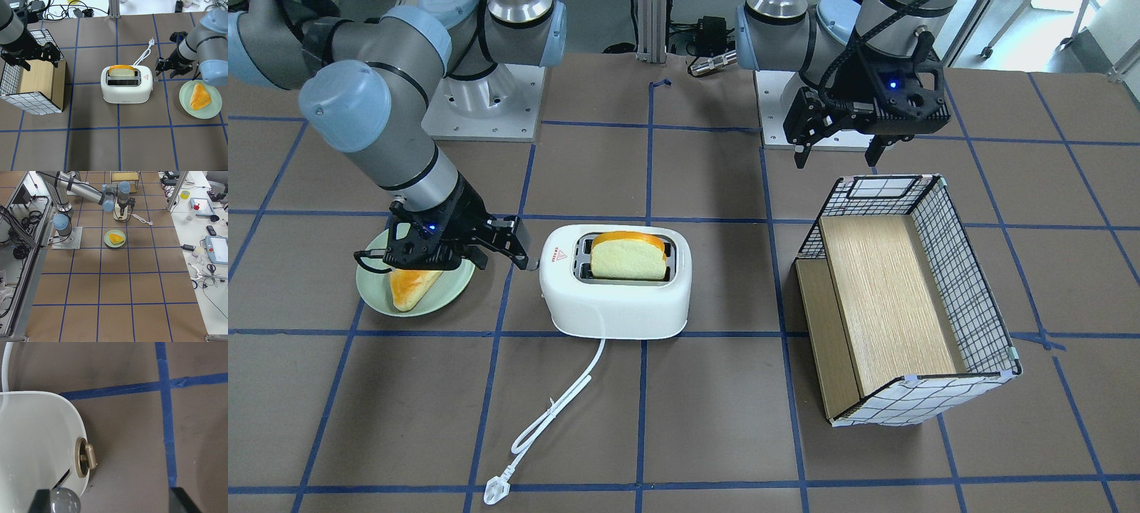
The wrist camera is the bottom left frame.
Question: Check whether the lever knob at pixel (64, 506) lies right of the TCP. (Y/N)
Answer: N.

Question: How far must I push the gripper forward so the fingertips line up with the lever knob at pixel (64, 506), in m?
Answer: 0.012 m.

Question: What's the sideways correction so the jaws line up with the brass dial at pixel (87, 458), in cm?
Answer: 1.3 cm to the left.

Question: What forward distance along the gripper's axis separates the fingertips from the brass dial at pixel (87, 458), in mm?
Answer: 112 mm.

